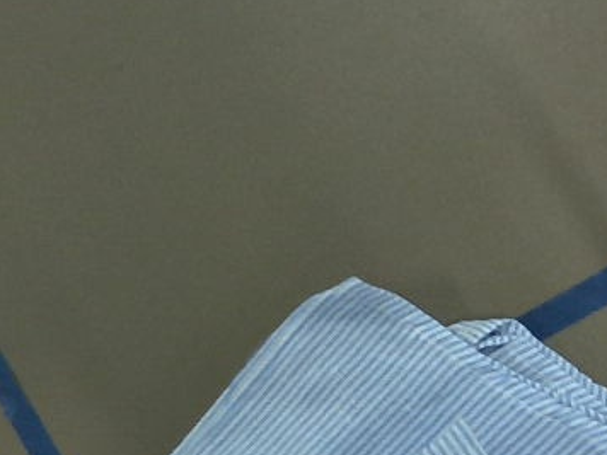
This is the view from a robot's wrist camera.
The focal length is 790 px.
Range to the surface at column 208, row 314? roughly 253 mm
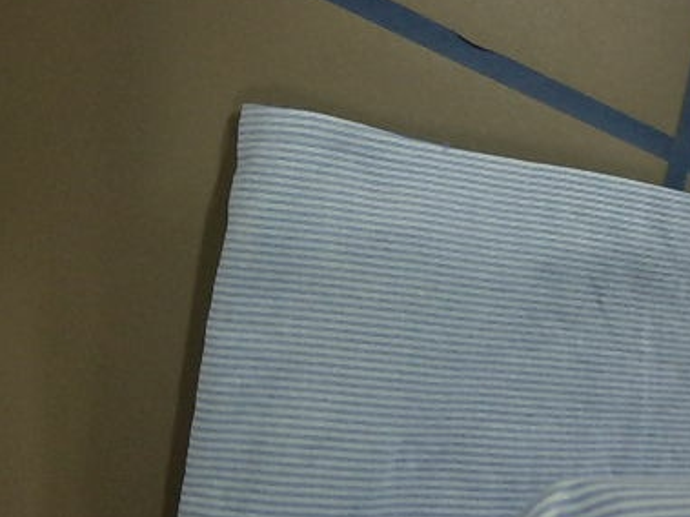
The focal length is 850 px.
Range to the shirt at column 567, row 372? roughly 284 mm
